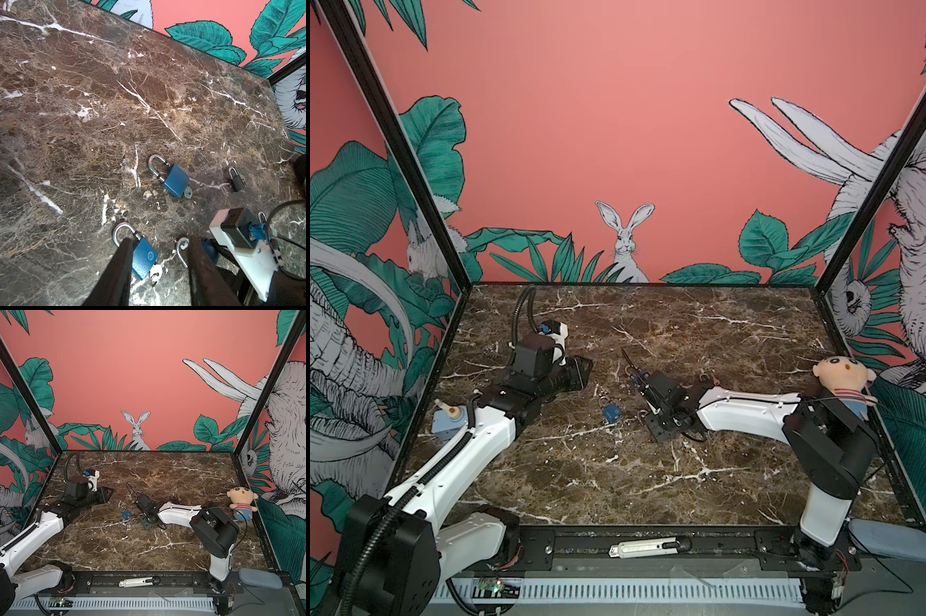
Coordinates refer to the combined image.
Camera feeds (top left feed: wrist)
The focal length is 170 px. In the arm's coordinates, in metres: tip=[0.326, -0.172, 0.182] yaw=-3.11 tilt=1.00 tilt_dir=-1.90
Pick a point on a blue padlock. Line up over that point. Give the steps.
Blue padlock: pixel (144, 261)
Going straight down, the gripper lands at: (93, 240)
Offset right in the image ≈ 0.068 m
Offset up in the image ≈ -0.024 m
Image right, in the arm's axes = (cos(yaw), sin(yaw)) = (cos(-3.11), sin(-3.11)) = (-1.000, -0.032)
Image up, in the arm's axes = (-sin(yaw), cos(yaw)) = (0.032, -1.000)
Move = offset right × image right + offset up × image up = 0.068 × (-1.000, -0.032) + (-0.024) × (0.032, -1.000) = (-0.069, 0.022) m
Target = tip + move = (0.326, -0.172) + (-0.069, 0.022) = (0.257, -0.150) m
Distance to move = √((-0.069)² + 0.022²) = 0.072 m
Lined up to begin with (within 0.02 m)? 0.072 ≥ 0.02, so no
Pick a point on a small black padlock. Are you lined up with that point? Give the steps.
Small black padlock: pixel (238, 180)
Going straight down, the gripper lands at: (93, 240)
Offset right in the image ≈ 0.301 m
Offset up in the image ≈ 0.110 m
Image right, in the arm's axes = (cos(yaw), sin(yaw)) = (cos(-3.11), sin(-3.11)) = (-1.000, -0.032)
Image up, in the arm's axes = (-sin(yaw), cos(yaw)) = (0.032, -1.000)
Move = offset right × image right + offset up × image up = 0.301 × (-1.000, -0.032) + 0.110 × (0.032, -1.000) = (-0.297, -0.120) m
Target = tip + move = (0.326, -0.172) + (-0.297, -0.120) = (0.029, -0.292) m
Distance to move = √((-0.297)² + (-0.120)²) = 0.320 m
Lined up (within 0.02 m)? 0.320 ≥ 0.02, so no
